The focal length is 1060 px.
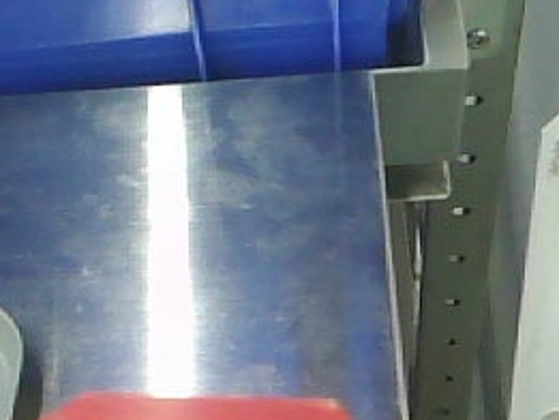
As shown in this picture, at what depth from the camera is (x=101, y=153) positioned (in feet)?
1.58

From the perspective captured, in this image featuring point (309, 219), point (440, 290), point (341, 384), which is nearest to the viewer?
point (341, 384)

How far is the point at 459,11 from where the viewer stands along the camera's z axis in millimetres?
549

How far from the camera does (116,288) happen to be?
421 mm

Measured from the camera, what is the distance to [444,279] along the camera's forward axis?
823 mm

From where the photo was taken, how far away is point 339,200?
44.9cm

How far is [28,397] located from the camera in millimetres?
382

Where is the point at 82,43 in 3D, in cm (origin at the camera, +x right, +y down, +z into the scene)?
(-9.4, -7.9, 50.6)

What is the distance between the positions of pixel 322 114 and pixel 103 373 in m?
0.17

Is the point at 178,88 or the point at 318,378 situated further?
the point at 178,88

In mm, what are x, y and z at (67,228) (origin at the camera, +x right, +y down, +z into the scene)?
(-90, 7, 448)

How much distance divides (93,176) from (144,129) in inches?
1.43

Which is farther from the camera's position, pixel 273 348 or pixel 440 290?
pixel 440 290

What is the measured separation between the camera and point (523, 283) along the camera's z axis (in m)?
0.89

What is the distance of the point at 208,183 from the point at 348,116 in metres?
0.07

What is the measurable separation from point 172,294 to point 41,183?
0.313ft

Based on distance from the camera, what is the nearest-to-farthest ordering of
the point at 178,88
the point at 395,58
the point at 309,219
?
the point at 309,219 < the point at 178,88 < the point at 395,58

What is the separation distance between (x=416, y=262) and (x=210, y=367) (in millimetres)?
456

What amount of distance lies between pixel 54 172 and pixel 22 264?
0.06m

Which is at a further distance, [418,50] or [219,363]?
[418,50]

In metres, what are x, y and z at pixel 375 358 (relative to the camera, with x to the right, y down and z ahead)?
(0.035, 0.054, 0.387)

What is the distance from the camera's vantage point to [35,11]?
488 millimetres

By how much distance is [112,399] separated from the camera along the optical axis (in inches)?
4.48
